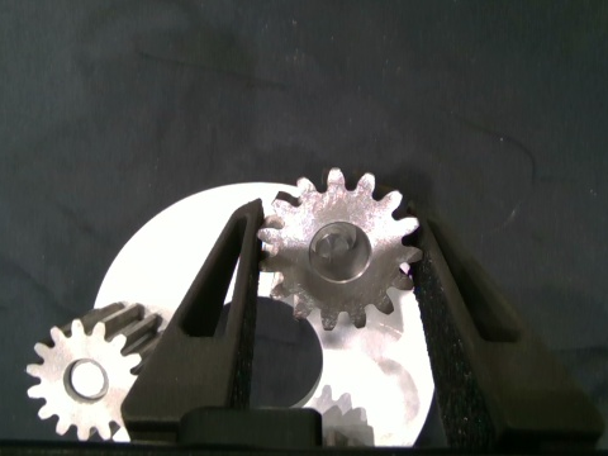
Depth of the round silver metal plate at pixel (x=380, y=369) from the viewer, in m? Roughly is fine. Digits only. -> 0.16
